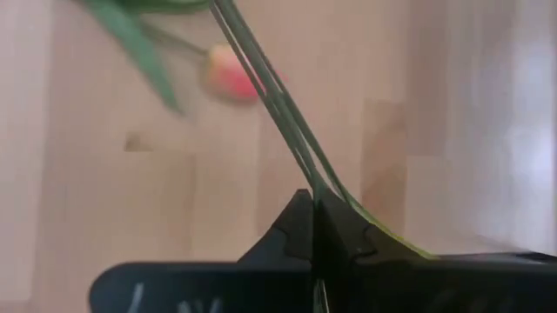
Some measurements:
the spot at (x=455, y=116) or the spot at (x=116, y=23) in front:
the spot at (x=116, y=23)
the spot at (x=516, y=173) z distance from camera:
31 cm
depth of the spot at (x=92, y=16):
18 cm
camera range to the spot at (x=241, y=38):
21 cm
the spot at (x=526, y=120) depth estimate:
31 cm
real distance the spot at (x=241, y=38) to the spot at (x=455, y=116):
22 cm
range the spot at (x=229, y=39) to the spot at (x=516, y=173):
33 cm
